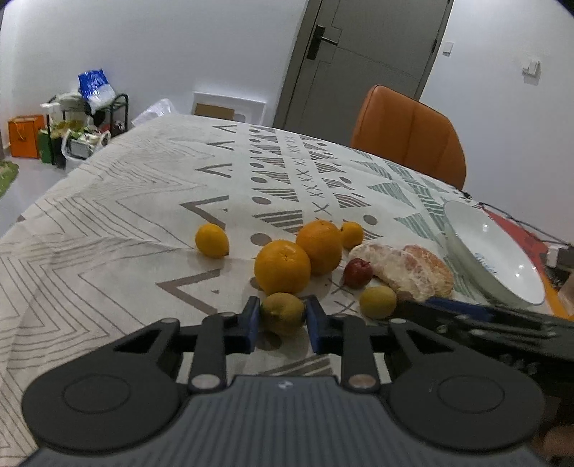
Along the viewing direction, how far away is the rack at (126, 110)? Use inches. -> 54.2 in
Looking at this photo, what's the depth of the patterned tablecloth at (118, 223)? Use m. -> 0.192 m
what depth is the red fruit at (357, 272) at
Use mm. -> 204 mm
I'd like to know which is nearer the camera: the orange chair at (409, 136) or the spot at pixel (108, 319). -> the spot at pixel (108, 319)
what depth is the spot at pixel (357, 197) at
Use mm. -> 315 mm
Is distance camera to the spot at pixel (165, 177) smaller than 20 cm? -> no
